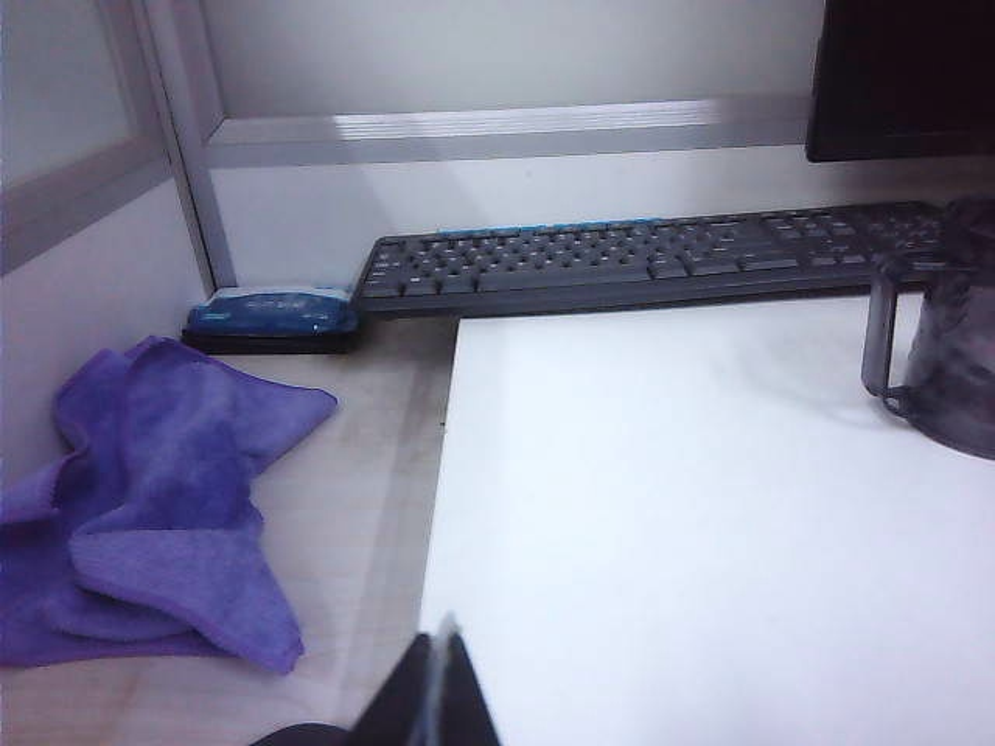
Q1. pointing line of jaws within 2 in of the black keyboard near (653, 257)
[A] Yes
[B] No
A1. B

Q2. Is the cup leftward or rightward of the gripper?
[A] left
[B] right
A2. B

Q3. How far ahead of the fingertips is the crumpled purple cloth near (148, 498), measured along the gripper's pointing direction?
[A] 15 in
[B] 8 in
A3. B

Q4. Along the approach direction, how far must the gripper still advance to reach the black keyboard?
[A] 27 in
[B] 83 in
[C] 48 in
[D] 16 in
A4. D

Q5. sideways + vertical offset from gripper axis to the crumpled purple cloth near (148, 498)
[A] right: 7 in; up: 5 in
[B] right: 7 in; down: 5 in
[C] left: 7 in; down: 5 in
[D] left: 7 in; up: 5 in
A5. C

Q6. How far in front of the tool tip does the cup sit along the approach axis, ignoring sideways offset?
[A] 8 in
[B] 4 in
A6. A

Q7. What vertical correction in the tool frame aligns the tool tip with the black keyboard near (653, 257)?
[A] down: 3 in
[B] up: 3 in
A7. A

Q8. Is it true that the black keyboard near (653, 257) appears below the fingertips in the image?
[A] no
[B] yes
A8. A

